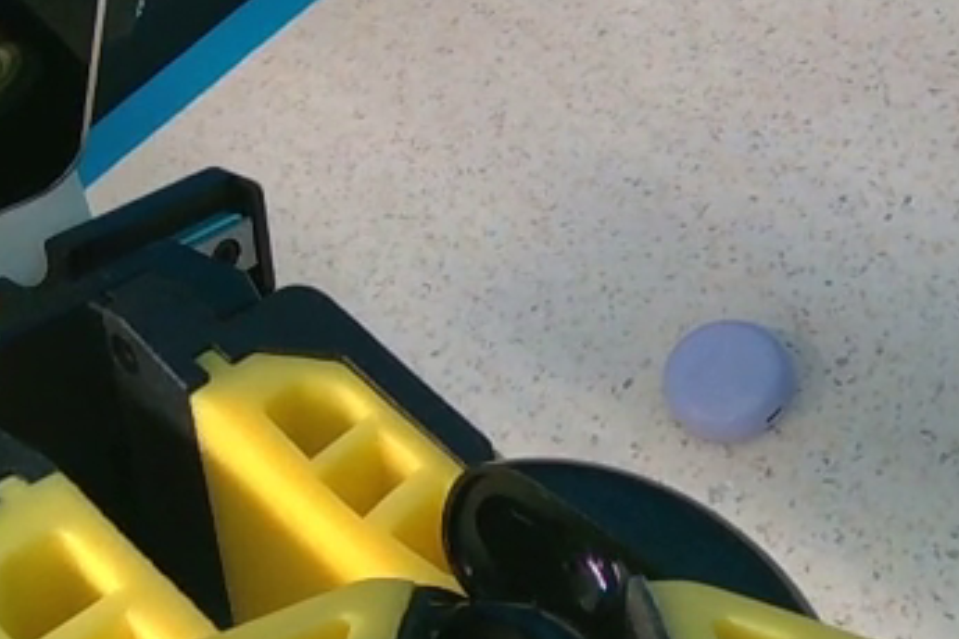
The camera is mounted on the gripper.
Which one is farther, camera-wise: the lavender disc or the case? lavender disc
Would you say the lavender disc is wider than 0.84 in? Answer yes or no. Yes.
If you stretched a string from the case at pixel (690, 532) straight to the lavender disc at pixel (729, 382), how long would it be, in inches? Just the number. 12.3
